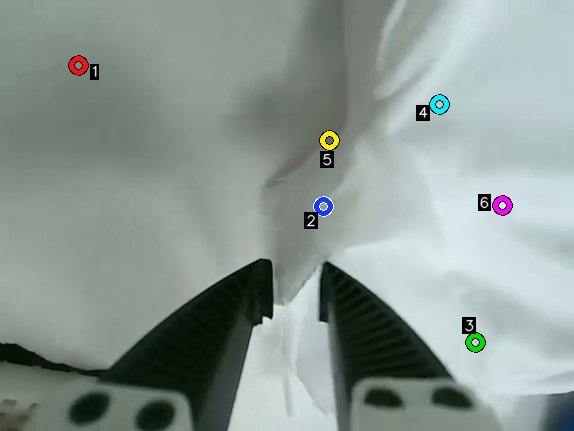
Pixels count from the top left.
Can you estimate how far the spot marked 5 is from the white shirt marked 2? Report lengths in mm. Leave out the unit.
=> 26
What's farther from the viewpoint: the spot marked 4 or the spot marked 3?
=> spot marked 3
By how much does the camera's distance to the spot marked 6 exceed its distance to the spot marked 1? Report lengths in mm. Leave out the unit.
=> 32
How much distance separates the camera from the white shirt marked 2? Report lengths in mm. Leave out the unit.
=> 163
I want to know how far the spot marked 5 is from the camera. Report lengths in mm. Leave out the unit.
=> 159
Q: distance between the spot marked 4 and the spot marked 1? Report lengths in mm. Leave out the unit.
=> 132
